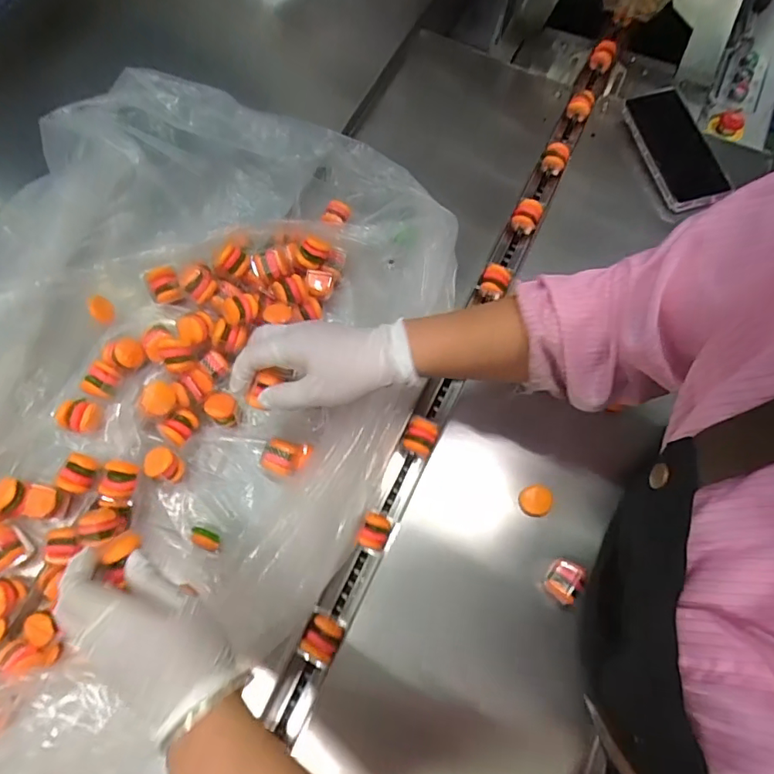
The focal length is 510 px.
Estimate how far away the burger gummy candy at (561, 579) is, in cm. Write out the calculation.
Edge pixels: (574, 561), (555, 601)
Actual span ≈ 3.9 cm
Span in the image = √((574 - 555)² + (601 - 561)²) = 44 px
Distance from the camera = focal length · actual span / span in the image = 510 · 3.9 / 44 = 45.2 cm
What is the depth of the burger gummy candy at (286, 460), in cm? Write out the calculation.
Edge pixels: (261, 456), (310, 455)
Actual span ≈ 4.8 cm
Span in the image = √((310 - 261)² + (456 - 455)²) = 49 px
Distance from the camera = focal length · actual span / span in the image = 510 · 4.8 / 49 = 50.0 cm
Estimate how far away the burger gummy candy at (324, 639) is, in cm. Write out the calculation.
Edge pixels: (332, 617), (310, 661)
Actual span ≈ 4.5 cm
Span in the image = √((332 - 310)² + (661 - 617)²) = 49 px
Distance from the camera = focal length · actual span / span in the image = 510 · 4.5 / 49 = 46.8 cm
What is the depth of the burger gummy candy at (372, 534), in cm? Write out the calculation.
Edge pixels: (381, 513), (367, 550)
Actual span ≈ 3.8 cm
Span in the image = √((381 - 367)² + (550 - 513)²) = 40 px
Distance from the camera = focal length · actual span / span in the image = 510 · 3.8 / 40 = 48.5 cm
